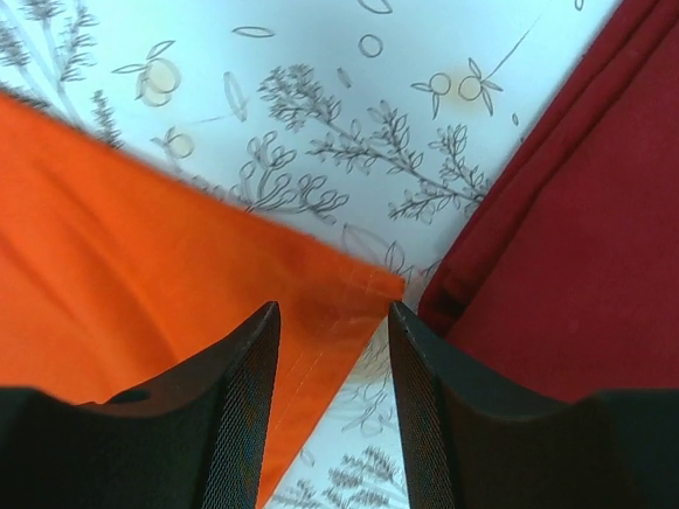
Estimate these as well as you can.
As for the spot at <619, 217> and the spot at <351, 466>, the farther away is the spot at <351, 466>.
The spot at <514, 285> lies at a distance from the spot at <619, 217> of about 1.4 inches.
From where the picture was taken, the spot at <617, 48> is about 4.9 inches away.
The camera's distance to the spot at <514, 285> comes out to 5.3 inches.
